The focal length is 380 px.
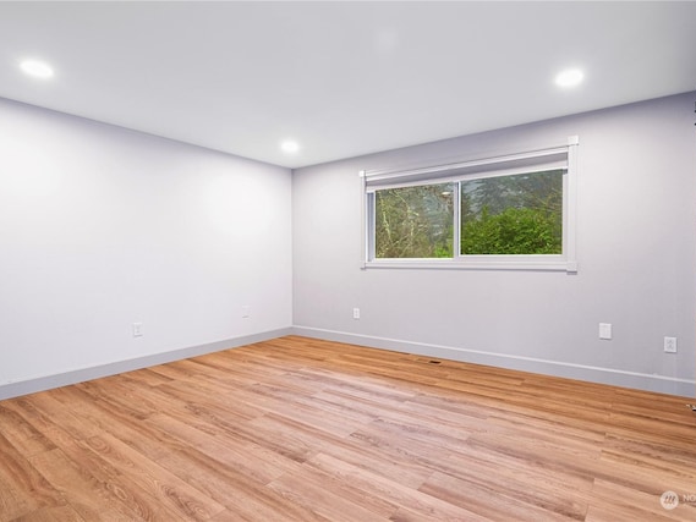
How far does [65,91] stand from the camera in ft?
9.29

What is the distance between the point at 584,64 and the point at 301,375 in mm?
3150

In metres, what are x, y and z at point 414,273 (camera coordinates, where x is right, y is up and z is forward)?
(0.73, -0.14, 4.15)

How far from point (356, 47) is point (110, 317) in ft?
10.2

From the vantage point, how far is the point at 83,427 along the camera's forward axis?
2.41m

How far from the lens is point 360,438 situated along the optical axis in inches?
87.0

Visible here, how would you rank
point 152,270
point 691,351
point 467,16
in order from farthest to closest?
point 152,270
point 691,351
point 467,16

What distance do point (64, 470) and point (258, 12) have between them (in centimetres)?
247

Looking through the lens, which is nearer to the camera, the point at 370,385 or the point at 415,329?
the point at 370,385

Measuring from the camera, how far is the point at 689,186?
2.73 m

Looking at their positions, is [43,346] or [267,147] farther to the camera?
[267,147]

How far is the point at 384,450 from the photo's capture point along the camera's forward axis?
2063 millimetres

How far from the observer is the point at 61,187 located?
128 inches

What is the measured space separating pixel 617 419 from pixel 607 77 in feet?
7.44

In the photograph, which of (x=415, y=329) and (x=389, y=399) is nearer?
(x=389, y=399)

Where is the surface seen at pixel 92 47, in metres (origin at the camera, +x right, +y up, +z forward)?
(-1.48, 1.24, 2.25)

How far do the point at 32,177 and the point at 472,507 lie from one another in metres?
3.78

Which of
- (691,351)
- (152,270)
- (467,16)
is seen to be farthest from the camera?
(152,270)

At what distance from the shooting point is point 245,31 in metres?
2.08

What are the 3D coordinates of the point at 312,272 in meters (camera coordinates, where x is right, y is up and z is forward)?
(-0.47, -0.15, 5.06)

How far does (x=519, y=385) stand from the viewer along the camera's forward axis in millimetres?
3053

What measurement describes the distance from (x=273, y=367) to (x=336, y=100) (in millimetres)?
2472

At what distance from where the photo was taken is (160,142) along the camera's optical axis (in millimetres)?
3916
